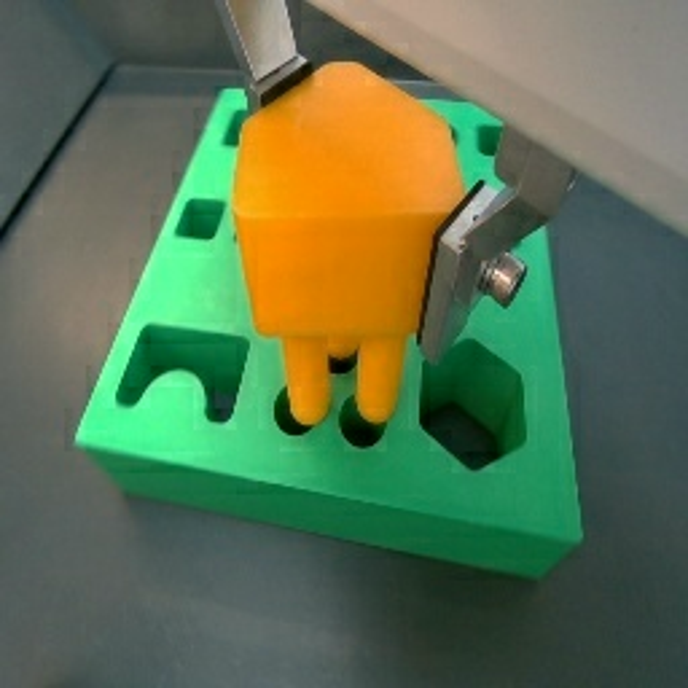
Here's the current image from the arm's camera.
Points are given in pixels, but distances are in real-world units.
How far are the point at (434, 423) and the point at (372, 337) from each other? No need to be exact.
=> 11 cm
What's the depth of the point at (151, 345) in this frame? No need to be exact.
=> 23 cm
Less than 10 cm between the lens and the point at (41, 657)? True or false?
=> false
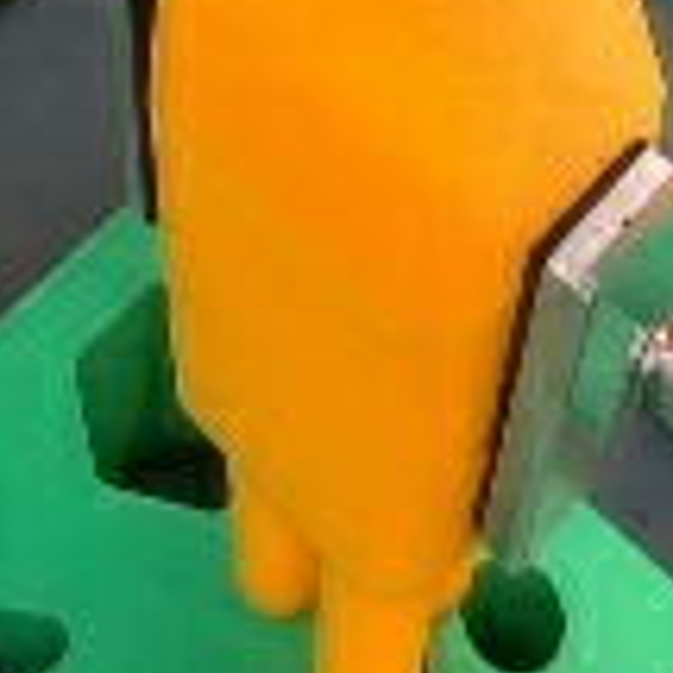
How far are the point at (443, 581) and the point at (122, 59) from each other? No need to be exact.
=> 7 cm
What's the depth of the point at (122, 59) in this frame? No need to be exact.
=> 15 cm
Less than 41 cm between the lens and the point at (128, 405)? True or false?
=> true
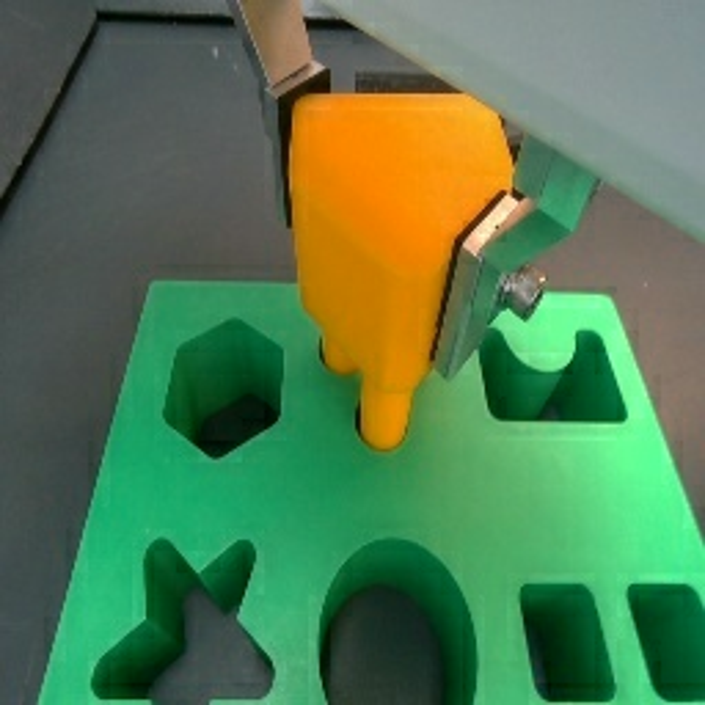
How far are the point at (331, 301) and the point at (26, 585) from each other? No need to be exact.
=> 17 cm
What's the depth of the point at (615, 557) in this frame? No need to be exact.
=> 16 cm
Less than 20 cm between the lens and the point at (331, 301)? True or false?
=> true
